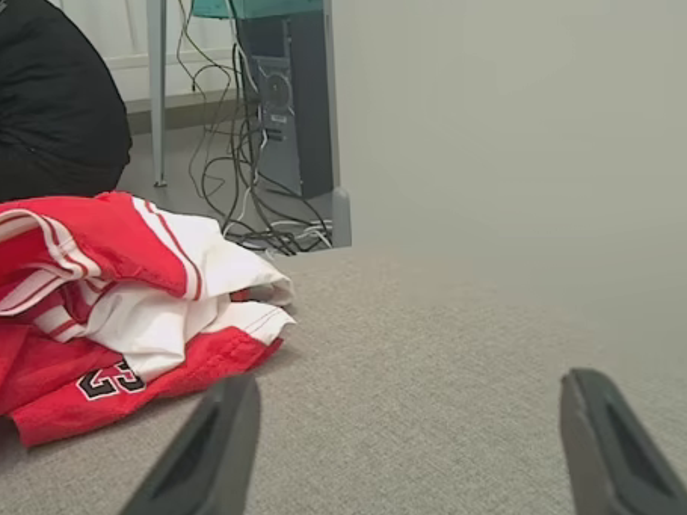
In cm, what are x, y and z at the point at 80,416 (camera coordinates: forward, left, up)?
(36.1, 12.5, -7.6)

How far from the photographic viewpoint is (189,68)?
2346 millimetres

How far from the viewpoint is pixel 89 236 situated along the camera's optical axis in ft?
1.26

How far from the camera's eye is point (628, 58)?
2.378 ft

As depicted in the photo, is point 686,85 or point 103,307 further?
point 686,85

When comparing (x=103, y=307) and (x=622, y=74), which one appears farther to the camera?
(x=622, y=74)

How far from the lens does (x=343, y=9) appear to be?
109.4cm

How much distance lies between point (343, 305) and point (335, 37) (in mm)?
709

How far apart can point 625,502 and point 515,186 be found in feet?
2.76

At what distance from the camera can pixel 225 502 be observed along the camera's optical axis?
8.6 cm

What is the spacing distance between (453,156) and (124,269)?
64.9cm

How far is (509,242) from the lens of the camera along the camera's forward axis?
36.15 inches

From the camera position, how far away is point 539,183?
85.5 cm

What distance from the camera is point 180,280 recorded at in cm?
41.4

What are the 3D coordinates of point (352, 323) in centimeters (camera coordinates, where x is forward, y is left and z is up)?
(47.7, -0.6, -4.2)

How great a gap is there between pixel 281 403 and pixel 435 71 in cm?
68.0

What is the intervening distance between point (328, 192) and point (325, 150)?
102 millimetres

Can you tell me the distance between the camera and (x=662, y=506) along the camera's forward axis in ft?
0.24

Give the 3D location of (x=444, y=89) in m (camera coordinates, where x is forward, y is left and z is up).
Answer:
(0.957, -0.130, 0.212)

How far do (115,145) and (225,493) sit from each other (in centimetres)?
182.2
